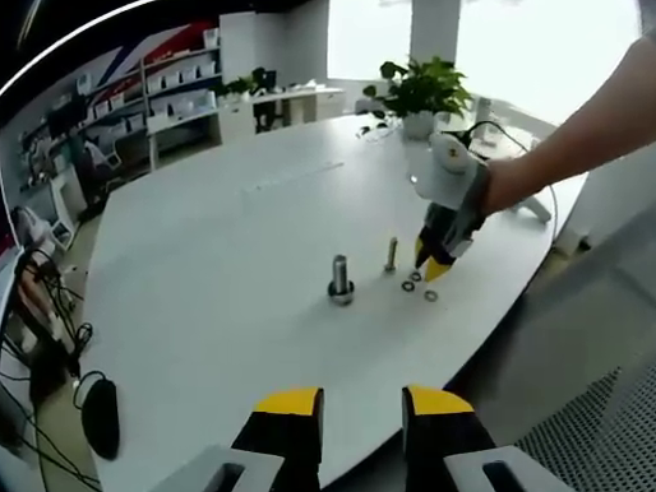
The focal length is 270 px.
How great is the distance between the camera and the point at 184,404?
0.809 feet

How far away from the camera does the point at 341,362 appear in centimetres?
29.0

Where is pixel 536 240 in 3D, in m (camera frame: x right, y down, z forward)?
(0.441, -0.022, 0.451)

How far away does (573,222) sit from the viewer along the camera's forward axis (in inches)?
61.26

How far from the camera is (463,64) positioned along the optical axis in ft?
6.647

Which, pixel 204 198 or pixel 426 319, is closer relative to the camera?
pixel 426 319

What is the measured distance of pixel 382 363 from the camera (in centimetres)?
28.4

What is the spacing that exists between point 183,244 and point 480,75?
9.270ft

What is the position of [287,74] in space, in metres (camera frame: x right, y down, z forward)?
(-0.861, -3.316, 4.434)

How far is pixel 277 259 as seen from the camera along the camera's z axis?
443mm

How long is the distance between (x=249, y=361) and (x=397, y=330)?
7.40 inches

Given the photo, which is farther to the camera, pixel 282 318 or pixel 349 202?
pixel 349 202

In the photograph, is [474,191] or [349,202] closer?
[474,191]

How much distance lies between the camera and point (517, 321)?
306mm

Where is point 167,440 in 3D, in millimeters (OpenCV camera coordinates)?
(-193, 212, 208)

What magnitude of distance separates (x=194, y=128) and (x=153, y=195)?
4439 mm

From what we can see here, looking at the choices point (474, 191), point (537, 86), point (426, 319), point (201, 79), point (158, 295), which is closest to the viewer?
point (474, 191)

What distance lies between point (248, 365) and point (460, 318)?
0.923 feet

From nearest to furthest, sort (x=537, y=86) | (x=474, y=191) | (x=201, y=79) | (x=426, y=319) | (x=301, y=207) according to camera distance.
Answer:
1. (x=474, y=191)
2. (x=426, y=319)
3. (x=301, y=207)
4. (x=537, y=86)
5. (x=201, y=79)

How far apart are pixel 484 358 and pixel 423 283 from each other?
0.474 feet

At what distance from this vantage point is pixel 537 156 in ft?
0.744

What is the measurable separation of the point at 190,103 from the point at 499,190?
11.256ft

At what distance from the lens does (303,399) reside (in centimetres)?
8.7
